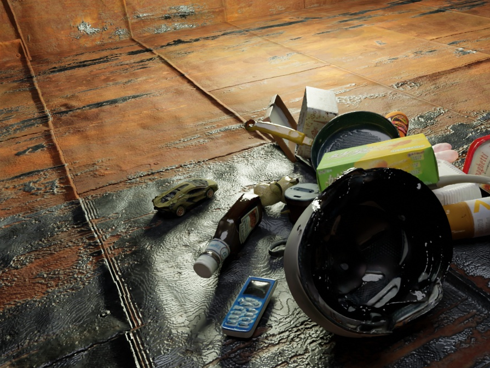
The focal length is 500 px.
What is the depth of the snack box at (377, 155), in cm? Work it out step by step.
Endpoints: (316, 168), (436, 162)
Real size ~ 22.6 cm
Size in the image = sqrt((436 - 316)**2 + (168 - 162)**2) = 120 px
Distance from the camera = focal length * real size / size in the image = 500 * 22.6 / 120 = 94.2 cm
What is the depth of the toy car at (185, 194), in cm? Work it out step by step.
Endpoints: (157, 211), (214, 181)
Real size ~ 13.9 cm
Size in the image = sqrt((214 - 157)**2 + (211 - 181)**2) = 64 px
Distance from the camera = focal length * real size / size in the image = 500 * 13.9 / 64 = 108.6 cm
